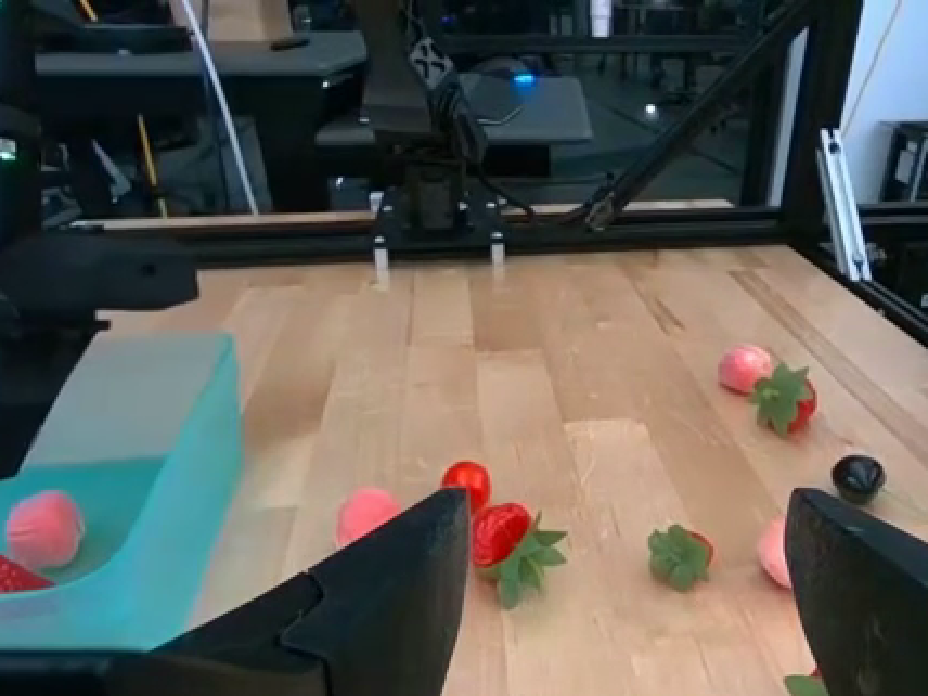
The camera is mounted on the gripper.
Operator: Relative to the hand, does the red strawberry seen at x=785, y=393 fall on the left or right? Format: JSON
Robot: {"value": "right"}
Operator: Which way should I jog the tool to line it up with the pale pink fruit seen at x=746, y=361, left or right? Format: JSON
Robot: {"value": "right"}
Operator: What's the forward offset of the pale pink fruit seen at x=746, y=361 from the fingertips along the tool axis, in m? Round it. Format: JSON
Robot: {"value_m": 0.33}
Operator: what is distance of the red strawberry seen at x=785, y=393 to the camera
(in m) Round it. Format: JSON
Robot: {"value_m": 0.40}
